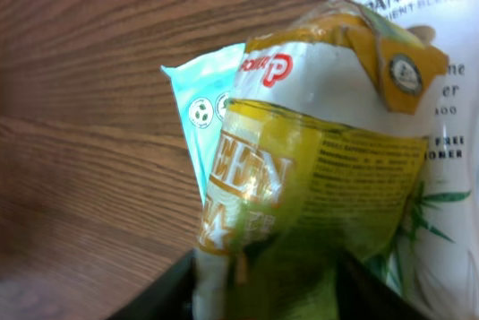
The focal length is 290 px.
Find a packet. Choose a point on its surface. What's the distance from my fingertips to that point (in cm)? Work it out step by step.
Where the fingertips would meet: pixel (268, 267), depth: about 9.5 cm
Packet: pixel (337, 83), depth: about 7.3 cm
Forward = object depth - fingertip depth = 7.3 - 9.5 = -2.2 cm
Right of the fingertips: about 1.7 cm
Down from the fingertips: about -5.4 cm
Total distance = sqrt(forward^2 + right^2 + down^2) = sqrt((-2.2)^2 + 1.7^2 + (-5.4)^2) = 6.1 cm
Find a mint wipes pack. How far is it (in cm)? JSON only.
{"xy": [202, 79], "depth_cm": 14.7}
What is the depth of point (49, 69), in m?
0.218
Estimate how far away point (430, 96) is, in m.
0.089
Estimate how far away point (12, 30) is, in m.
0.230
